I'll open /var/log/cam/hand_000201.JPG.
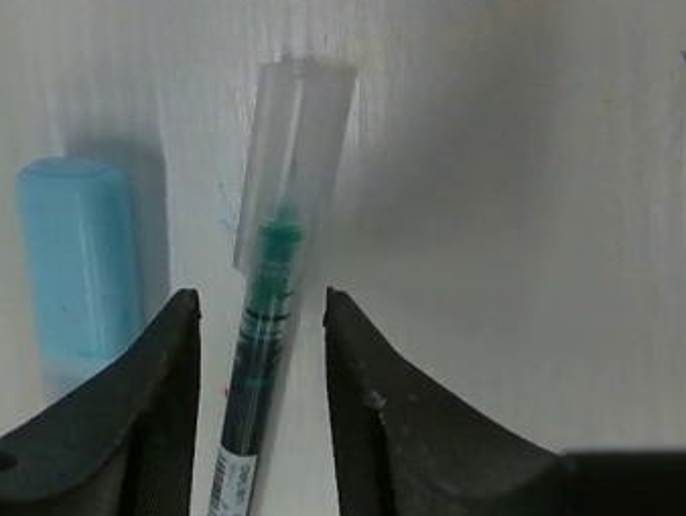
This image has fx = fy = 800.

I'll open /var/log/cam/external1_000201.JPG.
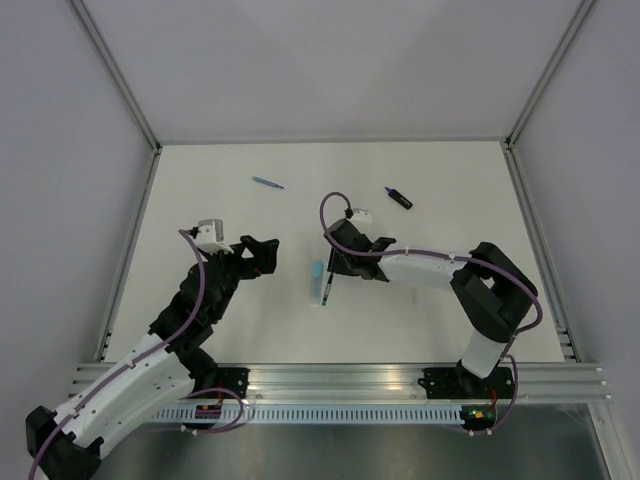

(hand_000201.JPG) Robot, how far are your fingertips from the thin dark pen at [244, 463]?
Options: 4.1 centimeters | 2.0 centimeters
4.1 centimeters
